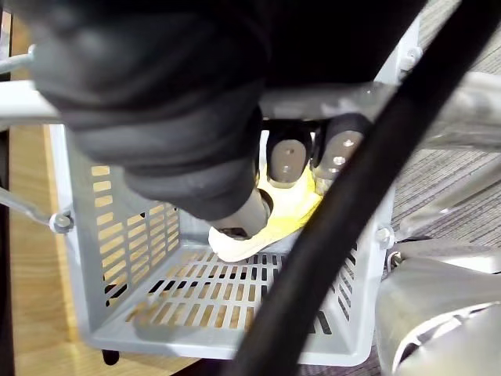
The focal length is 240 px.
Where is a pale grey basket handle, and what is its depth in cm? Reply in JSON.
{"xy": [16, 99], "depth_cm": 8.7}
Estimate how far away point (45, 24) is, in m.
0.04
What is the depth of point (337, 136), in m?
0.09
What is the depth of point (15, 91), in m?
0.09
